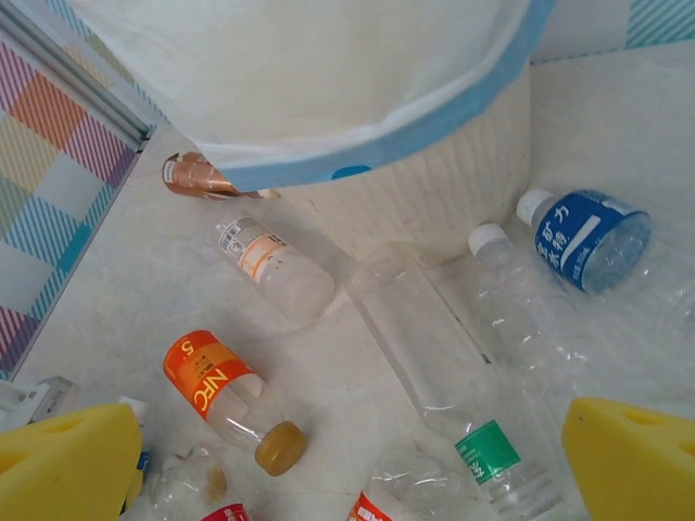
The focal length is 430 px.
Query: For this image, determine the depth of the brown-capped bottle at (x=213, y=377).
Result: 36.7 cm
Query: In this image, which is closer: pixel (x=527, y=218) or the blue-labelled bottle at (x=592, y=233)?
Result: the blue-labelled bottle at (x=592, y=233)
Query: Tell me how far into the scene pixel (x=212, y=27) sits, measured from the camera.
Result: 16.6 cm
Query: What's nearer the camera in this picture, pixel (x=694, y=201) or pixel (x=113, y=164)?
Result: pixel (x=694, y=201)
Query: Estimate the distance between the camera and pixel (x=408, y=473).
Result: 28.8 cm
Query: how far is it pixel (x=571, y=238) to the blue-labelled bottle at (x=592, y=233)
Result: 1.4 cm
Query: Calculate the distance from pixel (x=408, y=473) to the brown-capped bottle at (x=213, y=377).
Result: 18.1 cm
